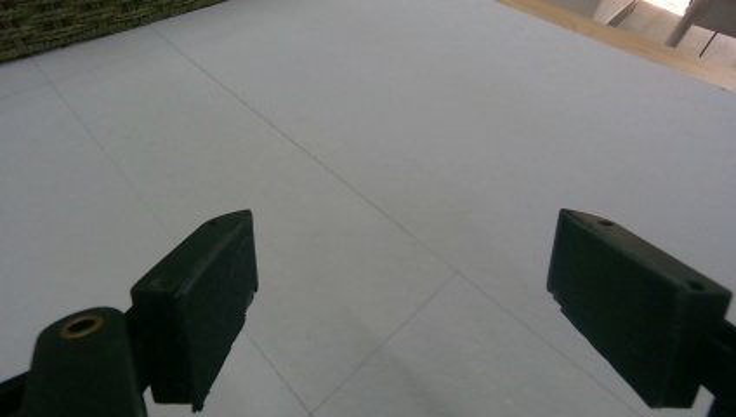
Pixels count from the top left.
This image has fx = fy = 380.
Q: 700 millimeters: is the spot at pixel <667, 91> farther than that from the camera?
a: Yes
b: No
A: b: No
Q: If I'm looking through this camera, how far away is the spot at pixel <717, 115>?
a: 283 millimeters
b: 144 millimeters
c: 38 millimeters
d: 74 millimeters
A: a: 283 millimeters
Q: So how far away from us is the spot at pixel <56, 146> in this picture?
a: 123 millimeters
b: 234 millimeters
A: b: 234 millimeters
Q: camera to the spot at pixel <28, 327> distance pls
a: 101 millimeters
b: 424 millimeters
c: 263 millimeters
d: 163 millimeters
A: d: 163 millimeters
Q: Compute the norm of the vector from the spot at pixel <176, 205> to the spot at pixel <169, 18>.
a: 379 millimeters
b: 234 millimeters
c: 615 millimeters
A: b: 234 millimeters
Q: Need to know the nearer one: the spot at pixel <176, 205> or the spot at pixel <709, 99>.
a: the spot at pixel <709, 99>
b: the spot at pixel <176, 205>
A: b: the spot at pixel <176, 205>
